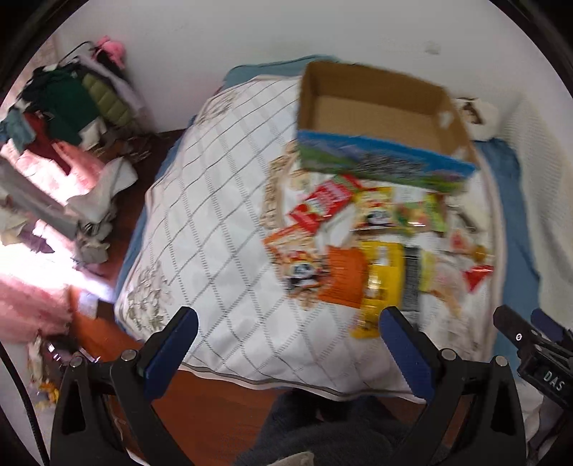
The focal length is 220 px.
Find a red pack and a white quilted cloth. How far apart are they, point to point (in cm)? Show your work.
Red pack: at (331, 196), depth: about 34.4 cm
White quilted cloth: at (203, 257), depth: about 33.3 cm
Difference in the image plane: about 22.6 cm
Depth difference = 34.4 - 33.3 = 1.1 cm
Distance = sqrt(difference in the image plane^2 + depth difference^2) = sqrt(22.6^2 + 1.1^2) = 22.6 cm
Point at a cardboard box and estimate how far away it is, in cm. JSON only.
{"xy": [367, 122], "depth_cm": 38.2}
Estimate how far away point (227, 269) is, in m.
0.33
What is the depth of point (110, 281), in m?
1.19
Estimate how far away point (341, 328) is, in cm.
29.5
